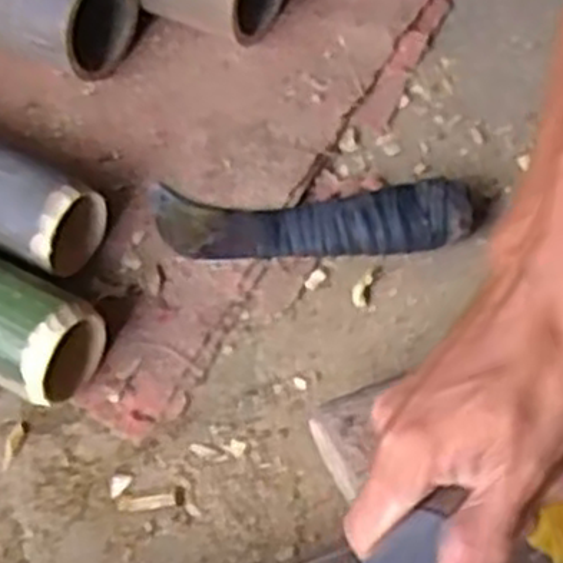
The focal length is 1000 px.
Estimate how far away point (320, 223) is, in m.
0.629
